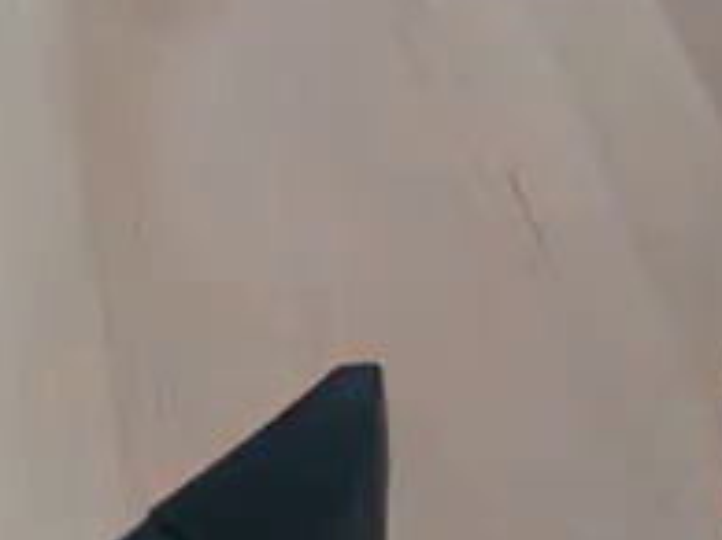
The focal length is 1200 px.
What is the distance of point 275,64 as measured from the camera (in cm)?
33.2

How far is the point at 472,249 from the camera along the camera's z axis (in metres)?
0.306

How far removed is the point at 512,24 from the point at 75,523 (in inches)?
7.82

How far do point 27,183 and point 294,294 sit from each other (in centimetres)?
6.9

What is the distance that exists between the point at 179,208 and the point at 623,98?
0.138 meters

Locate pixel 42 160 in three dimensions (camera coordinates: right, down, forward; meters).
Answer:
(-0.076, -0.027, 0.297)

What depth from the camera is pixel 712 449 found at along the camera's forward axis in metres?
0.284

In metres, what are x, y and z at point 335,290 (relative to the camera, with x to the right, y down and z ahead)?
(-0.006, 0.005, 0.290)

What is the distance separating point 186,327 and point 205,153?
0.174ft

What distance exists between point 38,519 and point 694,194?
0.193 metres

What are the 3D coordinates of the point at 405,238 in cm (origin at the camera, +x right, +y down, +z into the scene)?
(1.2, -0.8, 30.4)

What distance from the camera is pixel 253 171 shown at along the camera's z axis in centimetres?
30.7

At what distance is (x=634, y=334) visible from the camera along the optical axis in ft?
0.984

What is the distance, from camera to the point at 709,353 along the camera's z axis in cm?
30.0

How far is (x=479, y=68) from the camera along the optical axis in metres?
0.348

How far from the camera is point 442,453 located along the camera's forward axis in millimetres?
269

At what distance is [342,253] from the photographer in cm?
29.8

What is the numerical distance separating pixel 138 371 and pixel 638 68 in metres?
0.182
